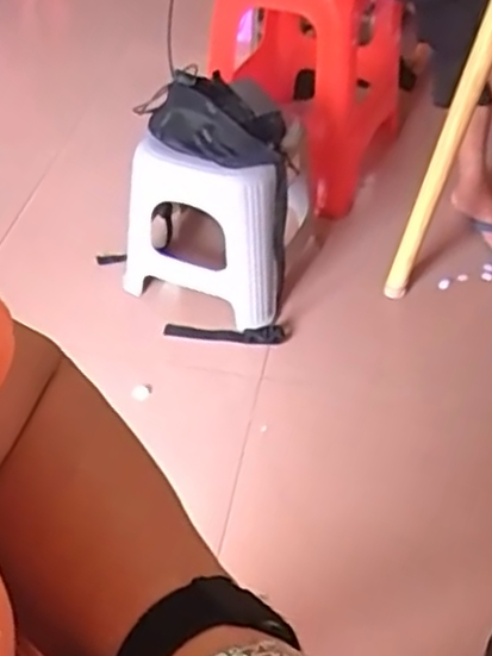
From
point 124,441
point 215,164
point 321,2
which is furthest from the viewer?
point 321,2

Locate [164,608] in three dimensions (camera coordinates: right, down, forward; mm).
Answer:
(-25, 85, 237)

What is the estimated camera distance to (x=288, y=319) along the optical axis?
1.493 meters

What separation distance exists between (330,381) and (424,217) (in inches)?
13.41

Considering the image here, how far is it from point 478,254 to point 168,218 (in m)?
0.629

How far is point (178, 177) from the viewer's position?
1339 millimetres

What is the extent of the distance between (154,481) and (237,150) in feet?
3.393

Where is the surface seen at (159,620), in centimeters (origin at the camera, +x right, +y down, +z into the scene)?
(-2.7, 8.8, 23.6)

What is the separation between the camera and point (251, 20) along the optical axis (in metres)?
2.109

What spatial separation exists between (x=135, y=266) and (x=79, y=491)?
123.2 centimetres

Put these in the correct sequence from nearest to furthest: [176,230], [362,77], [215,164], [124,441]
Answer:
1. [124,441]
2. [215,164]
3. [176,230]
4. [362,77]

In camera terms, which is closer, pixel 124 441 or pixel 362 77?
pixel 124 441

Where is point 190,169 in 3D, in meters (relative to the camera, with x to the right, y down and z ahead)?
(-0.097, -0.268, 1.323)

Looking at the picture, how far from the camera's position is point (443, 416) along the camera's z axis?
52.32 inches

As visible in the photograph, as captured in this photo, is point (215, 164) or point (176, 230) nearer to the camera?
point (215, 164)

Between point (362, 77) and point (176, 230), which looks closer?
point (176, 230)

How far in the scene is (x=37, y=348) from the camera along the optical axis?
1.120 feet

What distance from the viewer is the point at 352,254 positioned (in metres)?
1.648

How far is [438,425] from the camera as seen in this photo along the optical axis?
1.324 meters

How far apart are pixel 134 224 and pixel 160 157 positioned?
157 millimetres

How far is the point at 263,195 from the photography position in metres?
1.290

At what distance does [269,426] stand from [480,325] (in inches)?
18.68

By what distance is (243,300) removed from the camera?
143.1cm
